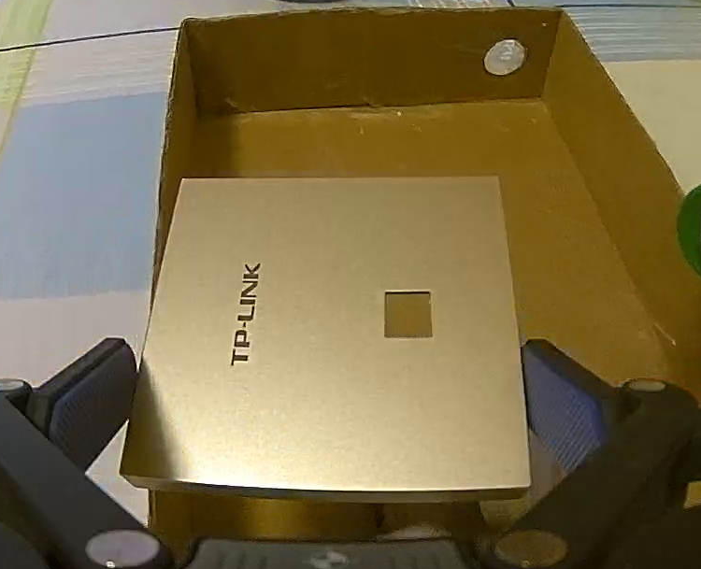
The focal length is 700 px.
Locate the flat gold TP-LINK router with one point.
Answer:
[338,344]

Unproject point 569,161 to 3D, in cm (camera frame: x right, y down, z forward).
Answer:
(12.0, -6.5, 36.4)

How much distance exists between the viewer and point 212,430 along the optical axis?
14.5 centimetres

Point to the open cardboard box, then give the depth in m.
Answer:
[628,194], 0.314 m

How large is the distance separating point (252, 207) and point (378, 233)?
3.3 cm

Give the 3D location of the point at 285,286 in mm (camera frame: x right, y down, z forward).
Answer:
(-15, 0, 163)

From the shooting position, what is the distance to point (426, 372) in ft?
0.49

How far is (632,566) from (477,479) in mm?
76

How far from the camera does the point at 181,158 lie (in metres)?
0.31

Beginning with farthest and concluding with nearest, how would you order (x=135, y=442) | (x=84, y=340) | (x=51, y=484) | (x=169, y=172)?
(x=84, y=340) → (x=169, y=172) → (x=135, y=442) → (x=51, y=484)

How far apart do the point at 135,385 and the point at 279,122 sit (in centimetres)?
25.7

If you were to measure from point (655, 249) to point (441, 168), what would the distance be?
122mm

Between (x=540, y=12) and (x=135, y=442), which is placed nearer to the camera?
(x=135, y=442)

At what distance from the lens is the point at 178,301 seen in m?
0.16

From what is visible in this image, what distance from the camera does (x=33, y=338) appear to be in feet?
0.95

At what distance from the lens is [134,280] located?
31.3cm

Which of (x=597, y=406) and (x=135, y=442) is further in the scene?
(x=135, y=442)

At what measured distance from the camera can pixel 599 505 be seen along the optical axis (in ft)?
0.23

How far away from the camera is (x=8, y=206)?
1.107 feet
